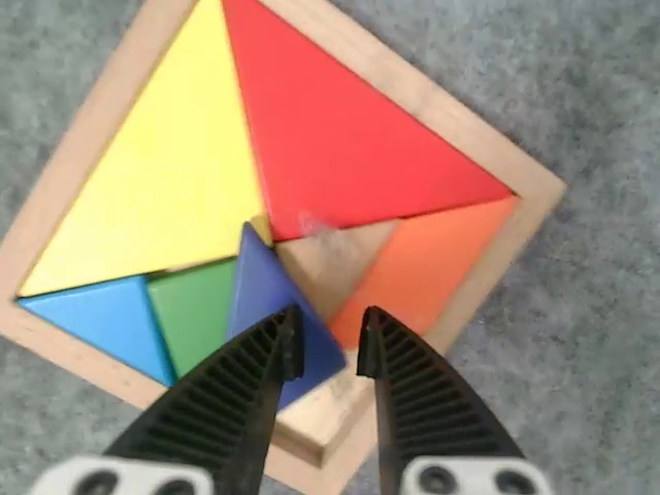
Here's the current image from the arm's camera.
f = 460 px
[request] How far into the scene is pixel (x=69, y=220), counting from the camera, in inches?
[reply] 4.9 in
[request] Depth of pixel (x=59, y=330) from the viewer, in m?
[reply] 0.129 m
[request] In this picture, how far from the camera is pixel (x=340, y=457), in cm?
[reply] 14.6 cm
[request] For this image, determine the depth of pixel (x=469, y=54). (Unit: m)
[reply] 0.136 m
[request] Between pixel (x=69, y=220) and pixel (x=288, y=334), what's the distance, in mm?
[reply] 67 mm
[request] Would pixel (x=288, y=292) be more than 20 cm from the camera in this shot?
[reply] No
